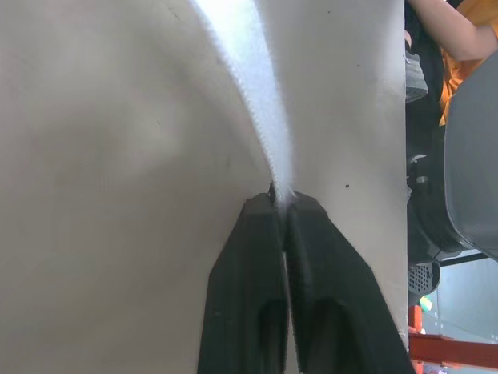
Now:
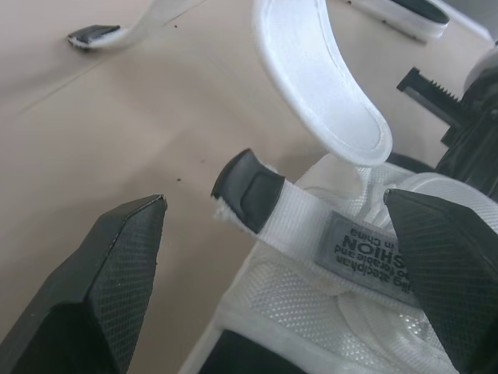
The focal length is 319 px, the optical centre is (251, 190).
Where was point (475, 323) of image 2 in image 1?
on the gripper
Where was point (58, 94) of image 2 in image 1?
out of view
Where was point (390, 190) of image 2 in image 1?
moved
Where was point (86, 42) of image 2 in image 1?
out of view
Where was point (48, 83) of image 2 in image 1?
out of view
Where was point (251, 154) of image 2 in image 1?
moved
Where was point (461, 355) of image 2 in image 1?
on the gripper
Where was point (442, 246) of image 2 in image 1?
on the gripper
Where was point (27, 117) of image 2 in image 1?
out of view
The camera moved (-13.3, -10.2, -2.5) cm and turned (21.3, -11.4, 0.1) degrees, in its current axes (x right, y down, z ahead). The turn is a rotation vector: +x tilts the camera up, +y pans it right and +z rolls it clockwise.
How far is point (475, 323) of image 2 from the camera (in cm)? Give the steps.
In image 1: it moves with the camera, so can't triangulate
Depth ≈ 6.3 cm
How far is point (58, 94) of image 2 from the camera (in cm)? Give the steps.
In image 1: out of view, so can't triangulate
Depth ≈ 14.2 cm
